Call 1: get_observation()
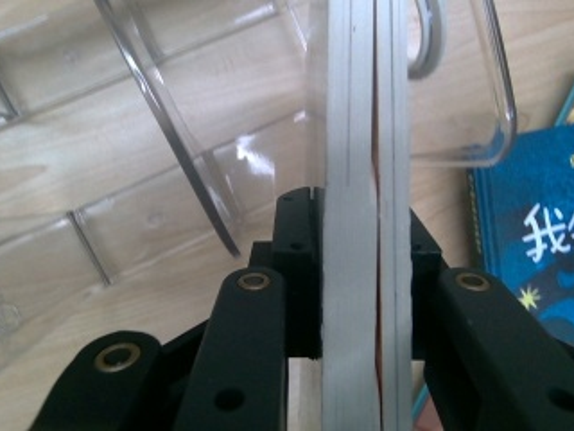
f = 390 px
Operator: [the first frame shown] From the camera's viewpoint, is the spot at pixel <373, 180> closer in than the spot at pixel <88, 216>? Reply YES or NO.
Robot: YES.
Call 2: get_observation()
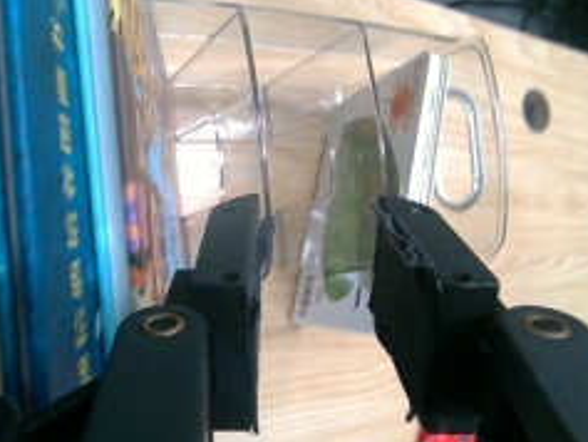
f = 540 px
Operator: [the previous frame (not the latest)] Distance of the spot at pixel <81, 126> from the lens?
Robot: It's about 21.8 cm away.
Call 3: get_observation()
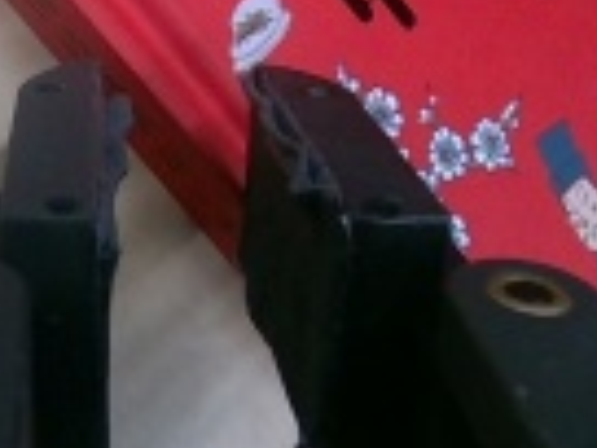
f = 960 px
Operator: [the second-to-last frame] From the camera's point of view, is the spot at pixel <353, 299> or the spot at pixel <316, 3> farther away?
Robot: The more distant is the spot at pixel <316, 3>.
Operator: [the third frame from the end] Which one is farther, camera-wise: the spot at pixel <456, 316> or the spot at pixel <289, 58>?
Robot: The spot at pixel <289, 58> is farther.
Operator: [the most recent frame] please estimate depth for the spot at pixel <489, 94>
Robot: 14.6 cm.
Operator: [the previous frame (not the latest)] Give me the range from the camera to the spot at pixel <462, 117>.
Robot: Roughly 38.3 cm.
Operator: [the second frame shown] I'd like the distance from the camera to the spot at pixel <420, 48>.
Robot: Approximately 35.7 cm.
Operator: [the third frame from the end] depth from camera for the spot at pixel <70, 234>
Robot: Close to 22.3 cm.
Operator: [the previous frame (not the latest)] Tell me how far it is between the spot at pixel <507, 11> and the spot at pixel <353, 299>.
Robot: ~159.4 cm
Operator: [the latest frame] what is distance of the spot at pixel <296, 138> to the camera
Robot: It's roughly 9.0 cm from the lens.
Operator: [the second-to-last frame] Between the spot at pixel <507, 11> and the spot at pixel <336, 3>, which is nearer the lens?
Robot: It looks like the spot at pixel <336, 3> is nearer.
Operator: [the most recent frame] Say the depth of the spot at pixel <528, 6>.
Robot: Estimated at 16.2 cm.
